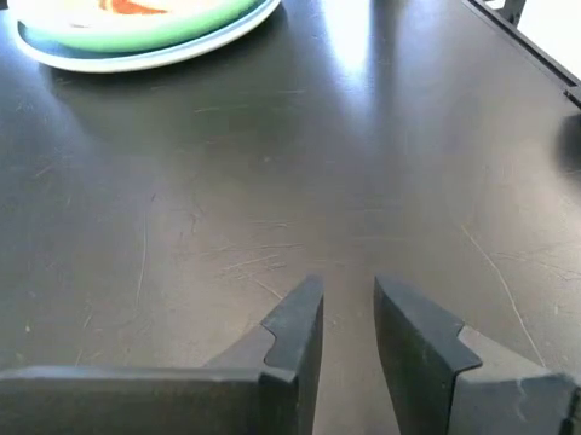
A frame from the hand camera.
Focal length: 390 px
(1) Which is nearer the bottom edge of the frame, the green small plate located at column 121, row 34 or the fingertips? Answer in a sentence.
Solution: The fingertips are nearer the bottom of the frame than the green small plate located at column 121, row 34.
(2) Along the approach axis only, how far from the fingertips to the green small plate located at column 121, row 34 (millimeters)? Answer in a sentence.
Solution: The forward offset of the green small plate located at column 121, row 34 from the gripper's fingertips along the gripper's pointing direction is 246 mm.
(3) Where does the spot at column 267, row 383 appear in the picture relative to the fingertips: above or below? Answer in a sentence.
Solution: In the picture, the spot at column 267, row 383 is below the fingertips.
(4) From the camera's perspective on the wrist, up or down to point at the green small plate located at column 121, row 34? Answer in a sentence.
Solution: In this camera frame, the fingers aim at the green small plate located at column 121, row 34 once they move up.
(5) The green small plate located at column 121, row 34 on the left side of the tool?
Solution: yep
